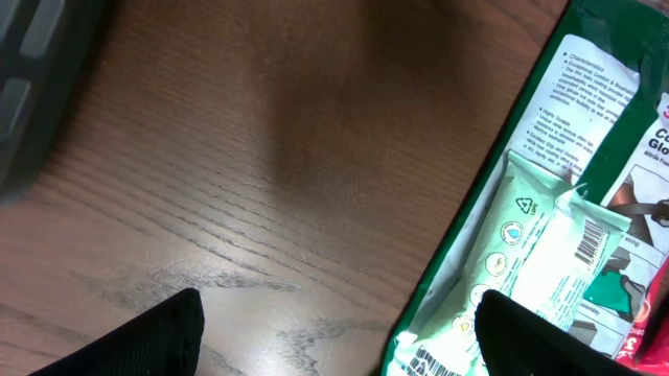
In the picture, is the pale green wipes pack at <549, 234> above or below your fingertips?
above
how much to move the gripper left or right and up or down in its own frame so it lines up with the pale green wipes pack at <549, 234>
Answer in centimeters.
right 11.7 cm, then down 3.1 cm
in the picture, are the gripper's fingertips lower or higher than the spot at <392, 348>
higher
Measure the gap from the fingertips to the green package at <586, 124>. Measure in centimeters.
approx. 19.3 cm
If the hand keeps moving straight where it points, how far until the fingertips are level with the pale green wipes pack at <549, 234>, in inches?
approx. 3.3 in
